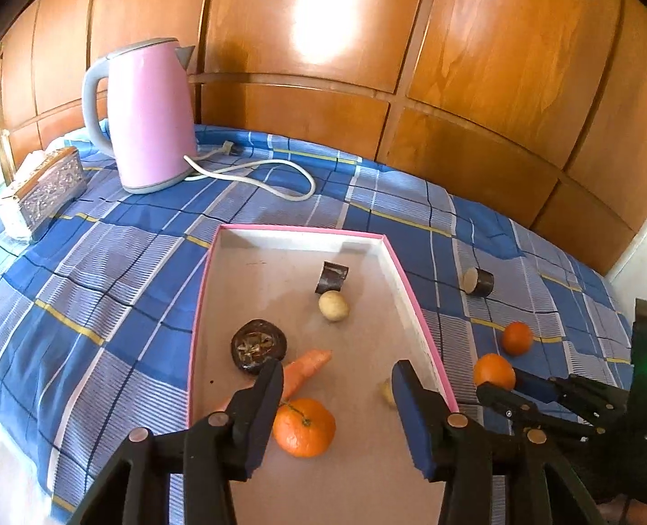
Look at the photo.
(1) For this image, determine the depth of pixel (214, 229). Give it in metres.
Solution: 0.319
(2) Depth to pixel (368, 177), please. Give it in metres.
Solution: 0.495
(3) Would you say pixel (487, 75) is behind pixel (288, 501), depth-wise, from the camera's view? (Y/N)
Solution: Y
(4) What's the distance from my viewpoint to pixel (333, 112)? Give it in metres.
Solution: 0.456
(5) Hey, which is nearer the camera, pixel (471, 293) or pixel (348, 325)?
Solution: pixel (348, 325)
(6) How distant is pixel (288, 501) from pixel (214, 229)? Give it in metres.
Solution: 0.292
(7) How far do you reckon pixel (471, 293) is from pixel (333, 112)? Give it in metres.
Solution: 0.381
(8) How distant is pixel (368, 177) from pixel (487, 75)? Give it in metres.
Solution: 0.305
